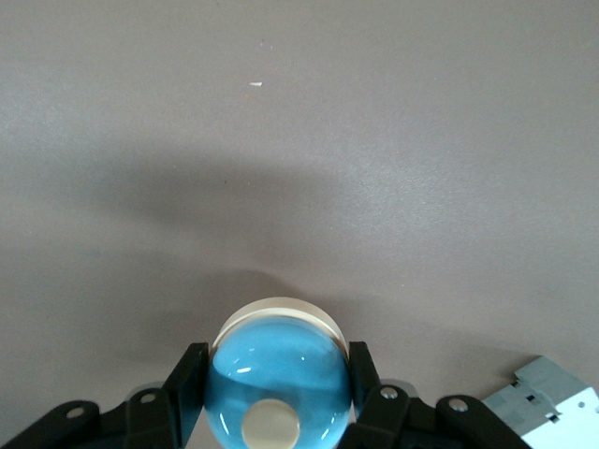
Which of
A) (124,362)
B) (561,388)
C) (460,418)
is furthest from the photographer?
(124,362)

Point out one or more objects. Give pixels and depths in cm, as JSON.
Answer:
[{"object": "blue bell", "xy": [278, 380], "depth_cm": 12.6}]

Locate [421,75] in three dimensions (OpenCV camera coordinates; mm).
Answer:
(65, -82, 196)

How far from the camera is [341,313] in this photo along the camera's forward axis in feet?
0.69

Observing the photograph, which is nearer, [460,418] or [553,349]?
[460,418]

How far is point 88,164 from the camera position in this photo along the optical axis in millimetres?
199

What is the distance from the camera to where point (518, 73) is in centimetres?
19.6

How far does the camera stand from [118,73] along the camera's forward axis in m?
0.20

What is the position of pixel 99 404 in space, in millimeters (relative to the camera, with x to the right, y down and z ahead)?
(-120, 106, 213)

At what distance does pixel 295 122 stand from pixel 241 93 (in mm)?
33

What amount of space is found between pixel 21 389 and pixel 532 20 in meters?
0.36

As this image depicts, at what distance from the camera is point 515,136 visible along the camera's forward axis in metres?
0.20

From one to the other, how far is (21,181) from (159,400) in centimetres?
16.4

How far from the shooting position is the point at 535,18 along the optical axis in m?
0.19

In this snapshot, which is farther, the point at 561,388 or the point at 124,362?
the point at 124,362

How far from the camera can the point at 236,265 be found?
0.21 meters

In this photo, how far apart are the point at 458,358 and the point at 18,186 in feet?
0.89

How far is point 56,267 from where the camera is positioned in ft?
0.67
